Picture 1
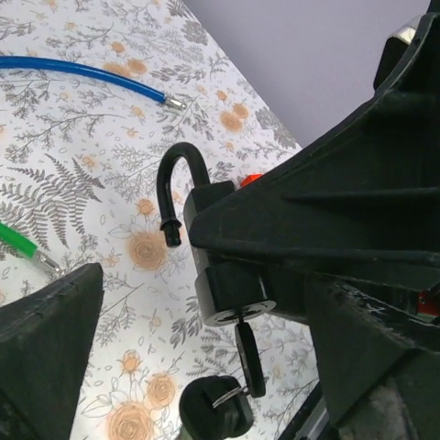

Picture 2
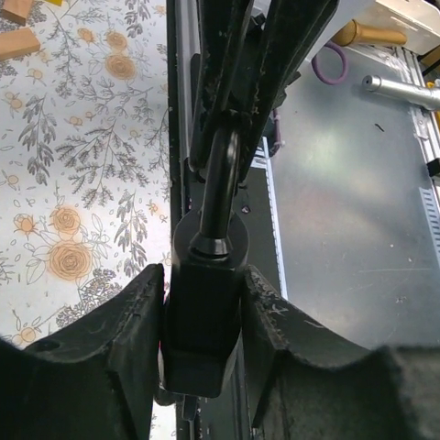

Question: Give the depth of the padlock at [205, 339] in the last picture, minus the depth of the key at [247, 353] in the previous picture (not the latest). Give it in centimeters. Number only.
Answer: -3.0

